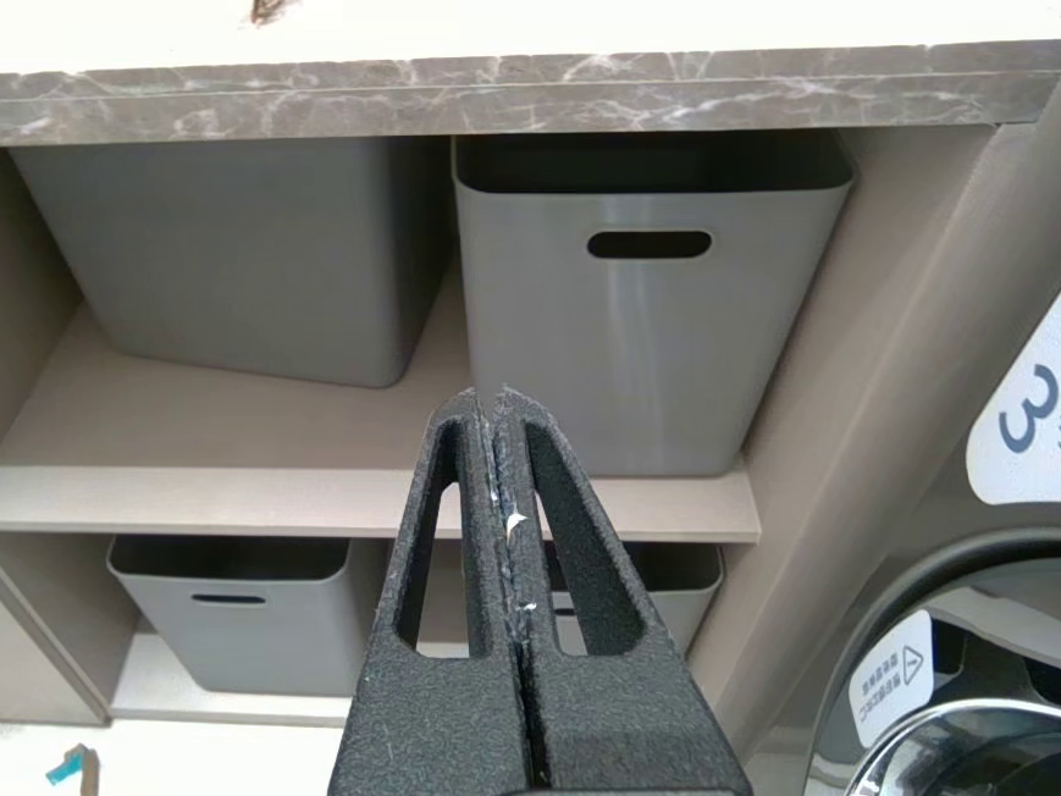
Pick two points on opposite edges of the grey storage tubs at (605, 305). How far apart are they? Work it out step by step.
True span ≈ 23.5 cm
Edge pixels: (467, 308), (801, 303)
Span in pixels = sqrt((801 - 467)^2 + (308 - 303)^2) = 334 px
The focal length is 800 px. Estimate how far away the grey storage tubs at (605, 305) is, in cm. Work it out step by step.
Depth = focal length * true span / span in pixels = 800 * 23.5 / 334 = 56.3 cm
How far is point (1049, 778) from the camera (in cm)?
38.7
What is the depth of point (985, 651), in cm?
38.9
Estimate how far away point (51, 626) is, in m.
0.882
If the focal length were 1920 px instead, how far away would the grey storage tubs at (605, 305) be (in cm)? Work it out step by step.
Depth = focal length * true span / span in pixels = 1920 * 23.5 / 334 = 135.1 cm
